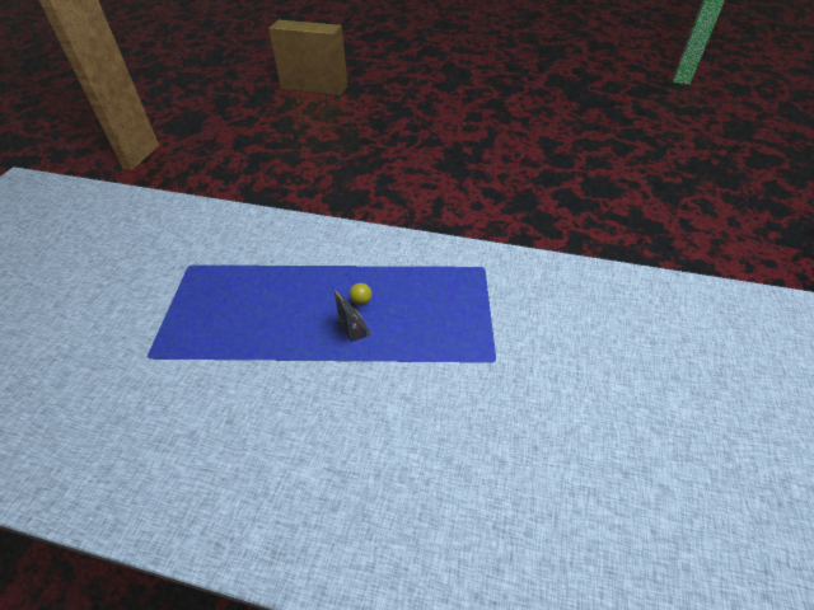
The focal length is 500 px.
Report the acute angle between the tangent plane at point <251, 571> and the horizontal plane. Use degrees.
0°
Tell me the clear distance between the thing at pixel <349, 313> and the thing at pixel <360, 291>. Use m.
0.010 meters
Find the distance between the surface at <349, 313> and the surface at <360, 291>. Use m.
0.078 meters
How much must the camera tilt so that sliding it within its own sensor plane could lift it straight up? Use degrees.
48°
